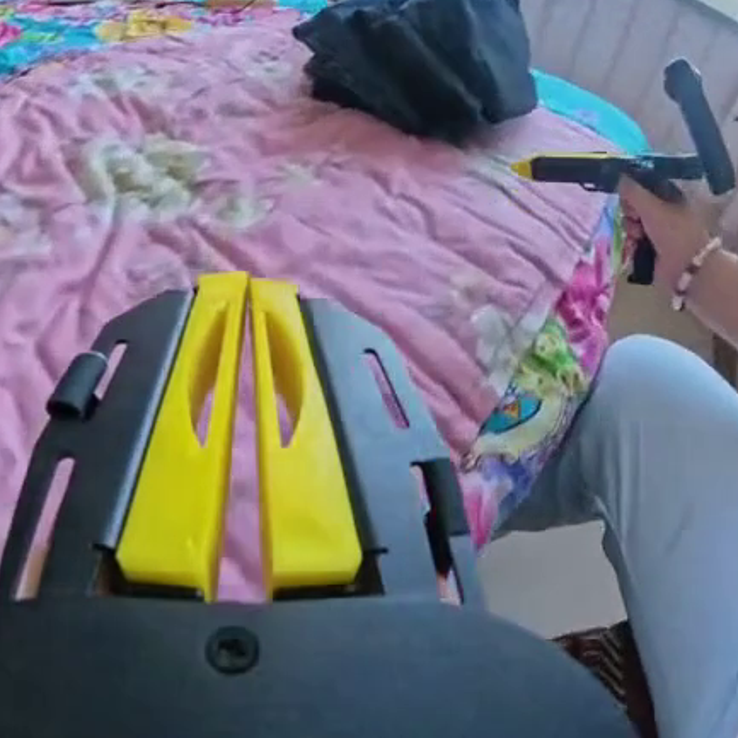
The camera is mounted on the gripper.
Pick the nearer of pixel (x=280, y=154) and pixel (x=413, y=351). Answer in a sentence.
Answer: Between pixel (x=280, y=154) and pixel (x=413, y=351), the lens is nearest to pixel (x=413, y=351).
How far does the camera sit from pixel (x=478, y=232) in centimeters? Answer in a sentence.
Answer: The range from the camera to pixel (x=478, y=232) is 68.0cm.
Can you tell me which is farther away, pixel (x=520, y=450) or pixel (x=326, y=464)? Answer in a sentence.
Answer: Of pixel (x=520, y=450) and pixel (x=326, y=464), the more remote from the camera is pixel (x=520, y=450).
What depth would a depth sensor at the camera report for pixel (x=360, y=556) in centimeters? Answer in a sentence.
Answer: In this image, the depth of pixel (x=360, y=556) is roughly 7.1cm.
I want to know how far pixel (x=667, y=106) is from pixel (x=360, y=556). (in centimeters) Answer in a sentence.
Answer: The distance of pixel (x=667, y=106) from pixel (x=360, y=556) is about 237.9cm.
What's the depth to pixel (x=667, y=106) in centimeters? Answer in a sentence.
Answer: From the lens, pixel (x=667, y=106) is about 170.7cm away.
